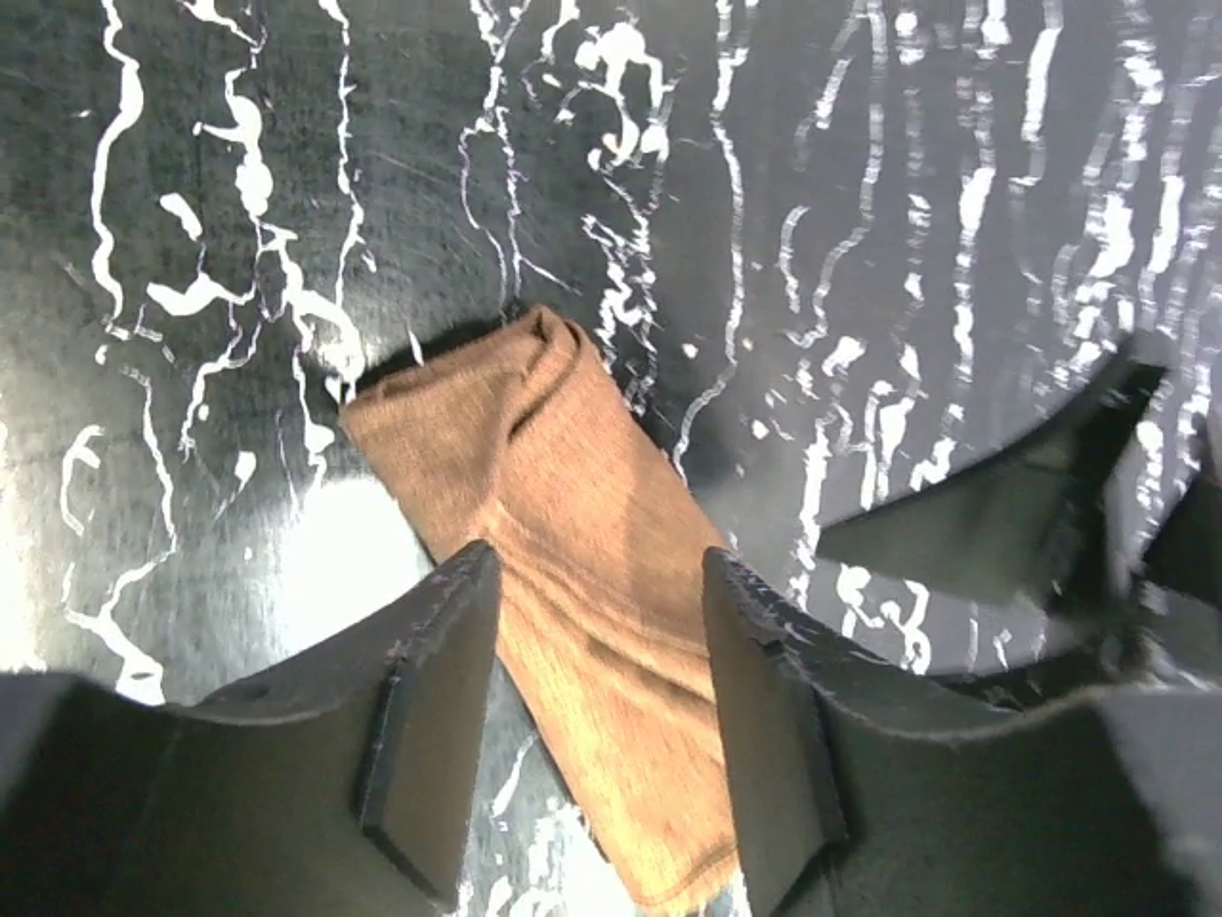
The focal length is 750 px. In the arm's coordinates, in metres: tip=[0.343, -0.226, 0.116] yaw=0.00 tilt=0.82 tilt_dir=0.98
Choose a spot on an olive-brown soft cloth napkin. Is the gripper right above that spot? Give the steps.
Olive-brown soft cloth napkin: pixel (506, 440)
Going straight down, the gripper lands at: (466, 479)
Gap right in the picture ≈ 0.013 m
Gap up in the picture ≈ 0.010 m
Picture right, in the arm's axes = (cos(yaw), sin(yaw)) = (cos(0.00), sin(0.00)) = (1.000, 0.000)
Picture up, in the arm's axes = (-sin(yaw), cos(yaw)) = (0.000, 1.000)
Move = gap right × picture right + gap up × picture up = 0.013 × (1.000, 0.000) + 0.010 × (0.000, 1.000) = (0.013, 0.010) m
New position = tip + move = (0.343, -0.226) + (0.013, 0.010) = (0.356, -0.216) m
Length of the move = √(0.013² + 0.010²) = 0.016 m
Lined up (within 0.02 m)? 0.016 < 0.02, so yes
